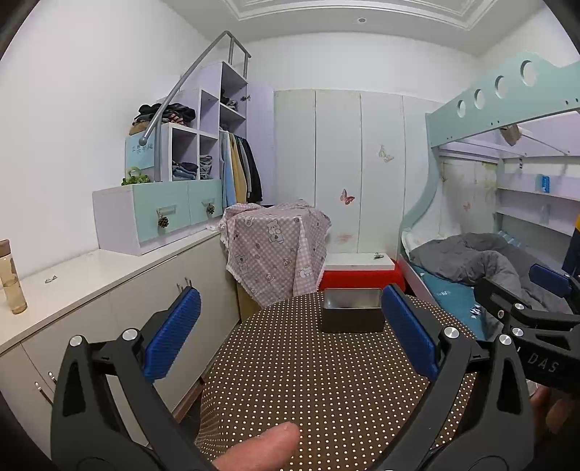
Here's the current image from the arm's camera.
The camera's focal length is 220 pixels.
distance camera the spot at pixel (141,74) 93.0 cm.
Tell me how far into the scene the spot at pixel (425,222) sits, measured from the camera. 174.9 cm.
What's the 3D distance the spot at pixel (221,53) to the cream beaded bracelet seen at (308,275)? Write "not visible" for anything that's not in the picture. not visible
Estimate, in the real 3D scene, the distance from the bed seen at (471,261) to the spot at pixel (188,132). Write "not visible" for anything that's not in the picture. 180.7 cm.
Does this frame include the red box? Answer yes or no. Yes.
